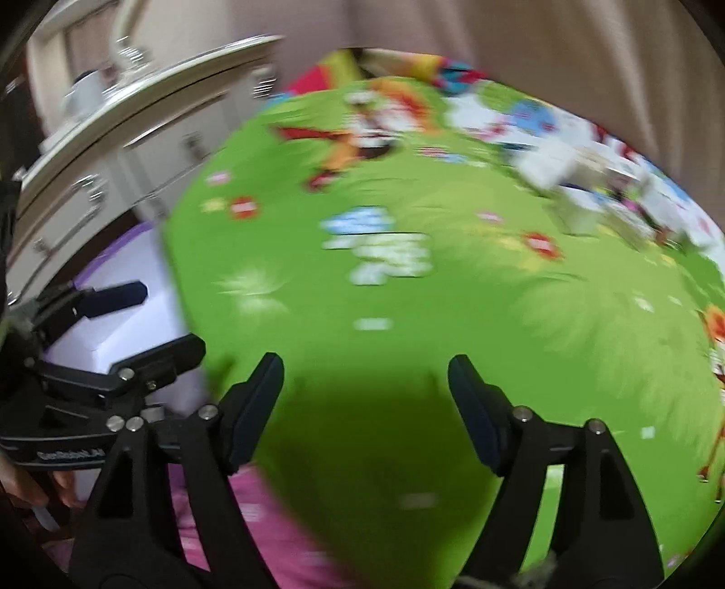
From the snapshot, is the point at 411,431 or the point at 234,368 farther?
the point at 234,368

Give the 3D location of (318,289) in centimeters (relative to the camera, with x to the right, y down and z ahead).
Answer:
(-3.5, 0.4, 20.0)

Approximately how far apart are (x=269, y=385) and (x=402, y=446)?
0.08 meters

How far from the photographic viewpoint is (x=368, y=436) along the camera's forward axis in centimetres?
13.5

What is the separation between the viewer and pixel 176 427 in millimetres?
63

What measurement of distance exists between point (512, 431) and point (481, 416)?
0.01 m

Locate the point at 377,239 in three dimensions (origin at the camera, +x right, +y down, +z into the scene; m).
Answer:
(0.009, -0.037, 0.229)

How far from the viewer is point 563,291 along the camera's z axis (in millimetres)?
183

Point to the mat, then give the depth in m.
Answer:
(407,294), 0.193 m

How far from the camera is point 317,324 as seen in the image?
182 mm

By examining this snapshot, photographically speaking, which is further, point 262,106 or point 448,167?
point 262,106

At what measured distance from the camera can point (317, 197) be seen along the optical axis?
275 millimetres

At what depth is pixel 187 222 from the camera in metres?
0.23

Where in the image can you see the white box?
(137, 328)

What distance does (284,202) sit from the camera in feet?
0.88

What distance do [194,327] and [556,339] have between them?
26.5cm

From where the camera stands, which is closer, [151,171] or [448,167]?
[448,167]

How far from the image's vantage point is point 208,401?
0.477 ft

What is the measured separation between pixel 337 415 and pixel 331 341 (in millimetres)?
48
